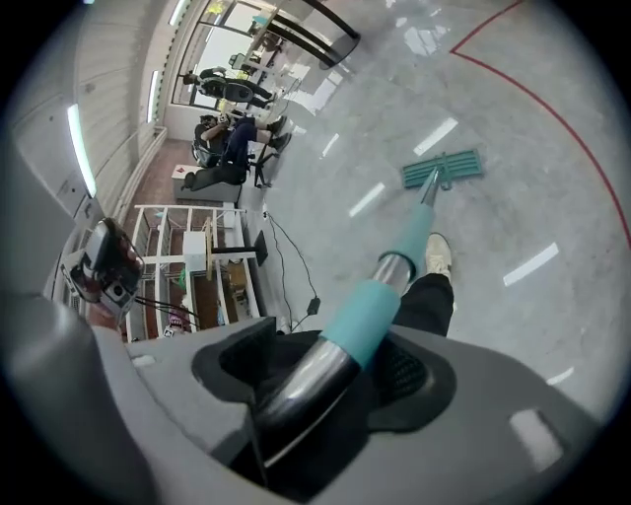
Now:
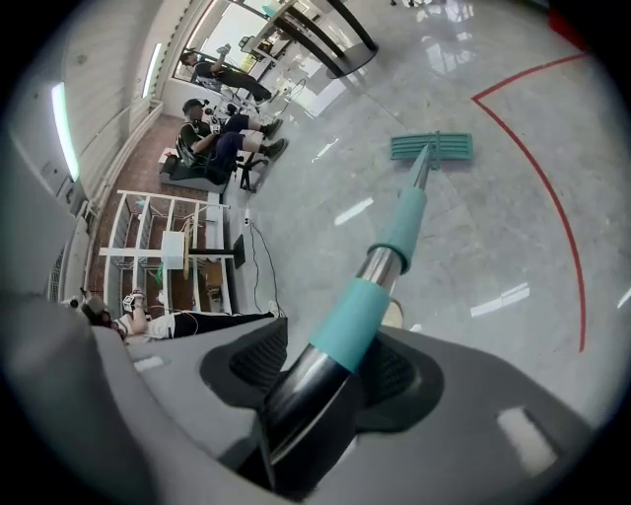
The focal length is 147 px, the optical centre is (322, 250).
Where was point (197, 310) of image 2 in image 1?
[223, 312]
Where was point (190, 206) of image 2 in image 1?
[207, 215]
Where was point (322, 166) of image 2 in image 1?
[334, 137]
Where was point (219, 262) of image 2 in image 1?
[241, 263]
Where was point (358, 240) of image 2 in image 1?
[384, 187]
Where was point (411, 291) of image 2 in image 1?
[451, 218]
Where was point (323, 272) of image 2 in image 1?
[353, 232]
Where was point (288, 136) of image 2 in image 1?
[295, 127]
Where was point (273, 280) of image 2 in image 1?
[299, 262]
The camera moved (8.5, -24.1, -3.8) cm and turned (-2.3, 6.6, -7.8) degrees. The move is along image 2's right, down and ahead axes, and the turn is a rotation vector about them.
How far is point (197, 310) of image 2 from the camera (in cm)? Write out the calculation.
Same point in image 1: (223, 312)
Lens distortion: too large to triangulate
Depth by eye ≈ 139.5 cm
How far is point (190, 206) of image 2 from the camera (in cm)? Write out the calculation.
Same point in image 1: (207, 215)
Lens distortion: too large to triangulate
Depth by eye ≈ 215.3 cm
